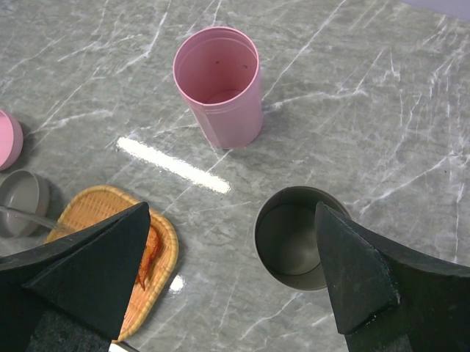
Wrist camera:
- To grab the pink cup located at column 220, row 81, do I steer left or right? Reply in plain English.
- Left, judging by the image.
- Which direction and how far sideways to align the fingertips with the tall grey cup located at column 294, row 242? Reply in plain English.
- Looks like 3.3 inches right.
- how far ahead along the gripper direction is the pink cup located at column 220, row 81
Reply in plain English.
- Close to 12.8 inches.
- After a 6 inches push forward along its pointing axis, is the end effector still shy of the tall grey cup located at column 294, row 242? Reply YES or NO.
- NO
